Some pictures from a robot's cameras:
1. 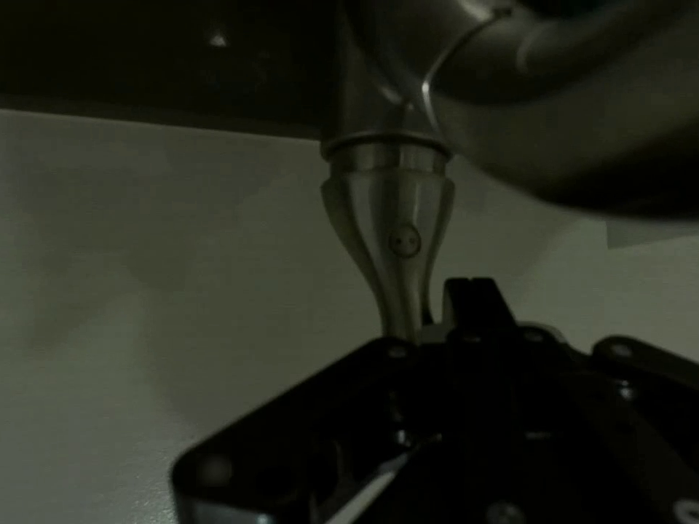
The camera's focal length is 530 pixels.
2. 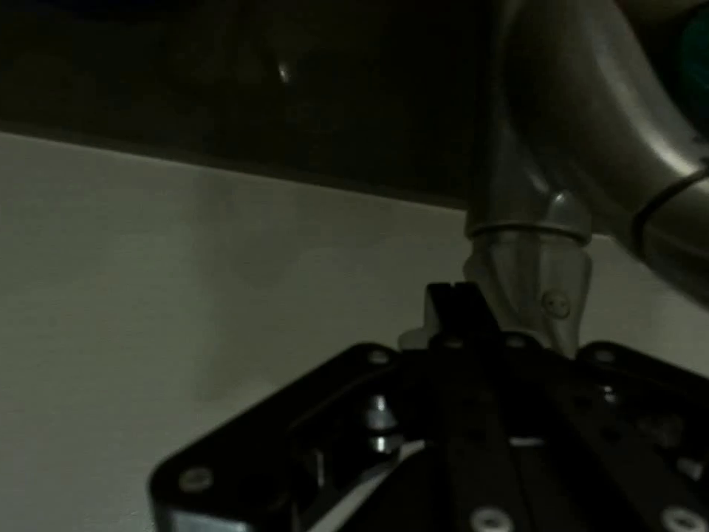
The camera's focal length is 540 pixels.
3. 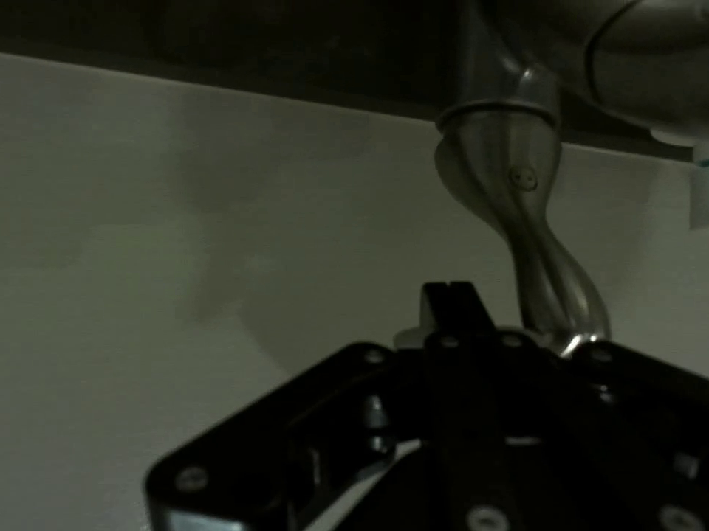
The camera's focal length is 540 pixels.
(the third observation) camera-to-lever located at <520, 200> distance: 18.7 centimetres
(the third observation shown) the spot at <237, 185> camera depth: 30.9 centimetres
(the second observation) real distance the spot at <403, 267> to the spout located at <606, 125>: 17.6 centimetres
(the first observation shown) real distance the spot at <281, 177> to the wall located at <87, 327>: 12.4 centimetres
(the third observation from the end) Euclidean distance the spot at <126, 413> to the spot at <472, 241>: 20.9 centimetres
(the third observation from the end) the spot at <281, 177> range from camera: 29.5 centimetres
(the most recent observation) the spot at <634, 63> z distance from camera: 11.4 centimetres
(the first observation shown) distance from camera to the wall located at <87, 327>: 27.4 centimetres
